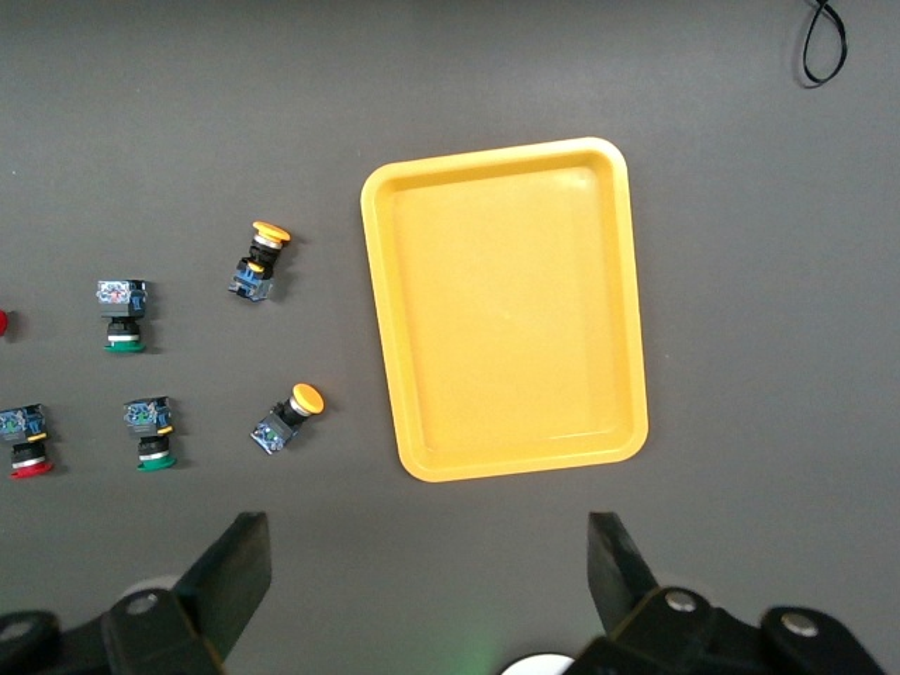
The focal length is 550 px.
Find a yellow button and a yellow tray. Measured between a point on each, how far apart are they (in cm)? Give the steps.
Yellow button: pixel (307, 397), depth ≈ 58.0 cm
Yellow tray: pixel (504, 277), depth ≈ 57.8 cm
Gap across the image ≈ 24.5 cm
Depth gap = 58.0 - 57.8 = 0.2 cm
Total distance = sqrt(gap across the image^2 + depth gap^2) = sqrt(24.5^2 + 0.2^2) = 24.5 cm
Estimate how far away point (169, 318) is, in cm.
60.1
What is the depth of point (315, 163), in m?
0.57
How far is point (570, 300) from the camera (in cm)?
57.9
